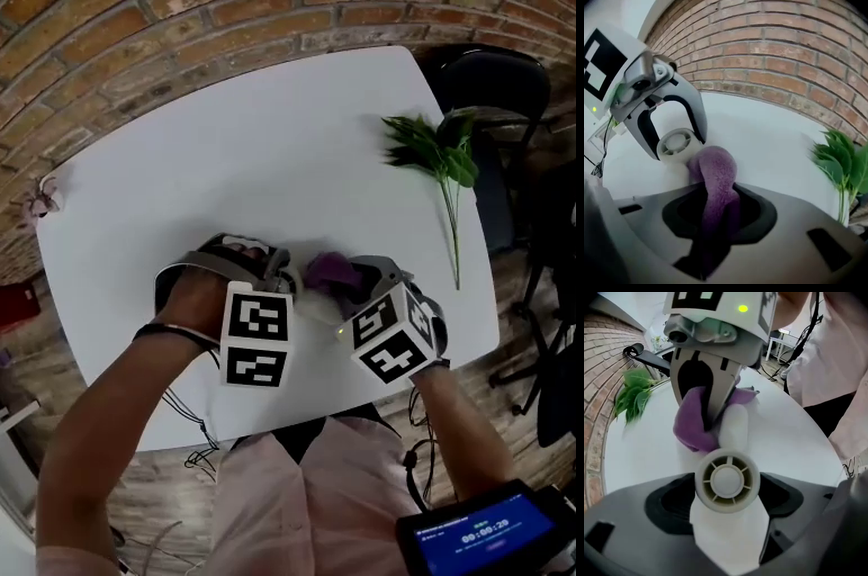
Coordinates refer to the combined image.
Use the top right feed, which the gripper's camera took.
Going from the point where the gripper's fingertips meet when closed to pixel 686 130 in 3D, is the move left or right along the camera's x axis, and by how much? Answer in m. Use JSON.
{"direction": "left", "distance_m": 0.057}

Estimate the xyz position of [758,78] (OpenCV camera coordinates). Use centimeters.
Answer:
(13.1, -25.0, 27.2)

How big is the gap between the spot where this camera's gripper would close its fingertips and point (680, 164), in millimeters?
58

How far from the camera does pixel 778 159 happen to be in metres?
0.14

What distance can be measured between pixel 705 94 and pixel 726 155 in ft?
1.42

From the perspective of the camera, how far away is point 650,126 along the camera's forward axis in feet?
0.34

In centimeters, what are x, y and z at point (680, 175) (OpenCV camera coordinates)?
(-6.3, 4.7, 10.1)

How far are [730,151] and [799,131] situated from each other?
20.5cm

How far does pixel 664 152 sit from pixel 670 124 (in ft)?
0.48

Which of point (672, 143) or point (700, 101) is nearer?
point (700, 101)

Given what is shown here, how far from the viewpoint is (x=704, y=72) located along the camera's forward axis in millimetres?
373

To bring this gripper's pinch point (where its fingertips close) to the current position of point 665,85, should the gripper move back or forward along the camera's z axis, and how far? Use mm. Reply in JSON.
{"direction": "back", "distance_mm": 32}

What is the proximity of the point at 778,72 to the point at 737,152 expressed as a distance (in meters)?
0.32

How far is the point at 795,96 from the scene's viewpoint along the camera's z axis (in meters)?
0.23

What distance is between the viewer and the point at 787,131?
19.2cm

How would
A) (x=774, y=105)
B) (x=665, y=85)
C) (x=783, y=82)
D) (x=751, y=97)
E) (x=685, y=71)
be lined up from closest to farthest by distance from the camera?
(x=665, y=85), (x=783, y=82), (x=774, y=105), (x=751, y=97), (x=685, y=71)

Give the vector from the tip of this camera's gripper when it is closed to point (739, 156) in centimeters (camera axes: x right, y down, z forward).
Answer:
(3.6, -2.5, 4.1)

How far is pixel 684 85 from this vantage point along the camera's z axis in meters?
0.08

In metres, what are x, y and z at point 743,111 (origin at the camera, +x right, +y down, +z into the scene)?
(0.059, -0.103, 0.268)

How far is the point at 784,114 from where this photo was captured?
0.26 metres

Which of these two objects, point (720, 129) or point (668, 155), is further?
point (720, 129)

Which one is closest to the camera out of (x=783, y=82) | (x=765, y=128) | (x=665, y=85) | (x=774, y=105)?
(x=665, y=85)

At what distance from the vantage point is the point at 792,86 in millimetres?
222

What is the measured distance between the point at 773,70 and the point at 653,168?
450 mm

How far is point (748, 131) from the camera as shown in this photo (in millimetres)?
196

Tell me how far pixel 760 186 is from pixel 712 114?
0.23 m

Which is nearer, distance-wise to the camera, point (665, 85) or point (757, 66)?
point (665, 85)
